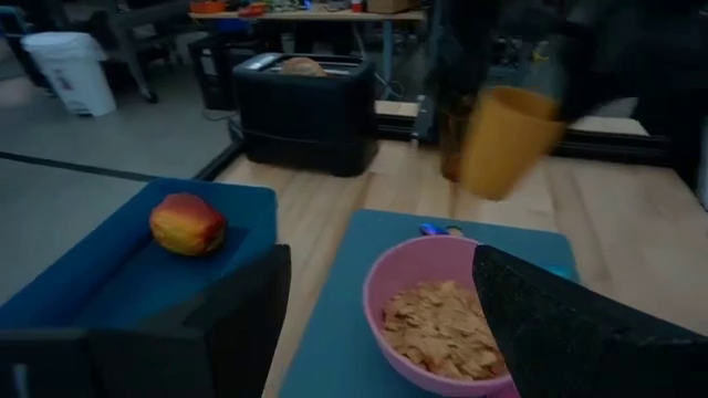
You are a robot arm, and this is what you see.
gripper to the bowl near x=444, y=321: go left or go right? right
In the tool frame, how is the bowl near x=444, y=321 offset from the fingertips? 0.068 m to the right, 0.153 m down, 0.168 m forward
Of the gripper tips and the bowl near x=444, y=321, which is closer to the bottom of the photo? the bowl near x=444, y=321
